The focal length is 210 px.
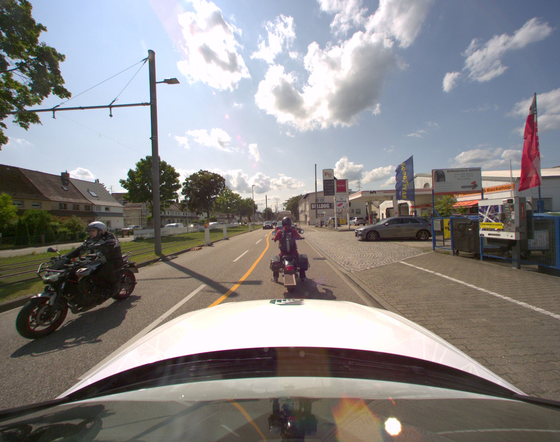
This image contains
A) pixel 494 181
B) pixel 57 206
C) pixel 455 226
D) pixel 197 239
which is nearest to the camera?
pixel 455 226

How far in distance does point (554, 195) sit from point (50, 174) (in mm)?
65634

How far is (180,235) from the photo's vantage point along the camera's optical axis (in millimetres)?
27374

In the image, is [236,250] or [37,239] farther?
[37,239]

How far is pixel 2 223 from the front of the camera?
68.2 ft

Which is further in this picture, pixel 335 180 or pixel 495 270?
pixel 335 180

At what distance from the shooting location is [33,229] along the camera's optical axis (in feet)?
72.1

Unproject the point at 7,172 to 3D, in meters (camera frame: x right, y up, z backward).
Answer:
(-36.98, 6.18, -28.04)

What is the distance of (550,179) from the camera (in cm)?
2030

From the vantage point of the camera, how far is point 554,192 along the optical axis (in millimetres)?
20312

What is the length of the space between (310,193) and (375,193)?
2213 centimetres

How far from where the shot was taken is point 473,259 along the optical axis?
644 cm

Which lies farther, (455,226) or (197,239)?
(197,239)

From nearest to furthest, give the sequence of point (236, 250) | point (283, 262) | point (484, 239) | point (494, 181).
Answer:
point (283, 262) → point (484, 239) → point (236, 250) → point (494, 181)

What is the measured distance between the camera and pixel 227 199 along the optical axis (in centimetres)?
5740

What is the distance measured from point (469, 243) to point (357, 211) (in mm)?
54978

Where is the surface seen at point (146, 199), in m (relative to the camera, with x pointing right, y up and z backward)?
(-15.39, 2.24, -23.42)

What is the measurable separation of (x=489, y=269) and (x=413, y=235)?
289 inches

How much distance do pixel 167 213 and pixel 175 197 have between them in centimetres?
3605

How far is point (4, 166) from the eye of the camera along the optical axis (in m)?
28.5

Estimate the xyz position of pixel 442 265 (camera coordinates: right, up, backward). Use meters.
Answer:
(4.42, -1.27, -5.83)

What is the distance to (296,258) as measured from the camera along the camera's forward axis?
191 inches

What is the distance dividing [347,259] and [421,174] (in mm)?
34290
